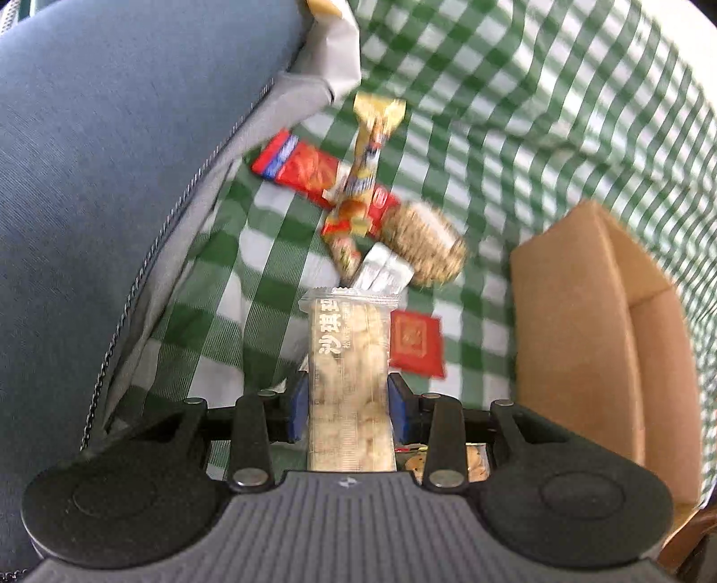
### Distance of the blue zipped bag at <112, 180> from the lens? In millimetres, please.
110 millimetres

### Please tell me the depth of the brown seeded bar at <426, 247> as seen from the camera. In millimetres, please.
286 millimetres

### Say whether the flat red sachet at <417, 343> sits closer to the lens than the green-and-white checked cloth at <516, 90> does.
yes

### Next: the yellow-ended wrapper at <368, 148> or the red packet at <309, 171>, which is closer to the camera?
the yellow-ended wrapper

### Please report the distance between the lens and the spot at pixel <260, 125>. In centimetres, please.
27 centimetres

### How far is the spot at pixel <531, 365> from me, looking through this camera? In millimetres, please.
288 millimetres

